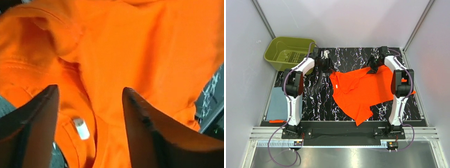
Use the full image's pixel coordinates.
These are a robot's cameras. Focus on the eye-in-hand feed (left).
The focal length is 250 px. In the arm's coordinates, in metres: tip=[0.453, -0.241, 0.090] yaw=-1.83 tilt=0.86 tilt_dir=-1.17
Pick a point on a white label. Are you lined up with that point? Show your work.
White label: pixel (80, 128)
Spot straight below the gripper: (43, 64)
Error right in the picture ≈ 0.039 m
Error up in the picture ≈ -0.081 m
Picture right, in the arm's axes = (cos(yaw), sin(yaw)) = (cos(-1.83), sin(-1.83)) = (-0.256, -0.967)
Picture up, in the arm's axes = (-sin(yaw), cos(yaw)) = (0.967, -0.256)
Move = error right × picture right + error up × picture up = 0.039 × (-0.256, -0.967) + (-0.081) × (0.967, -0.256) = (-0.088, -0.017) m
New position = tip + move = (0.453, -0.241) + (-0.088, -0.017) = (0.365, -0.258) m
Distance to move = √((-0.088)² + (-0.017)²) = 0.090 m
Lined up (within 0.02 m)? 0.090 ≥ 0.02, so no
